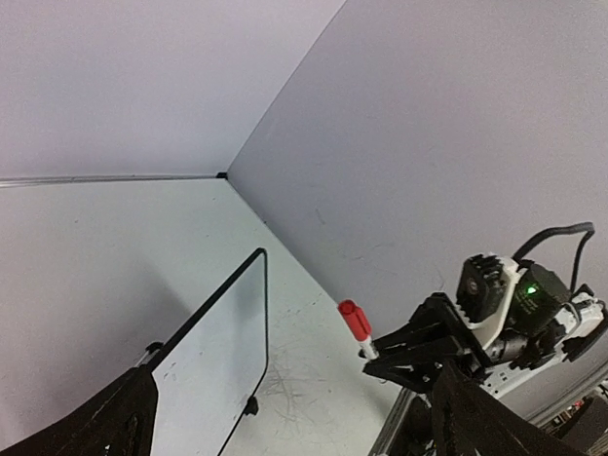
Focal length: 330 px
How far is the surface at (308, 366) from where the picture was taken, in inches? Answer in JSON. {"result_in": 22.1}
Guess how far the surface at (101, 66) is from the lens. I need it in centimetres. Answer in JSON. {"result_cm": 43.5}
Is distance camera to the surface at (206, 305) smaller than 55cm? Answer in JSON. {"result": true}
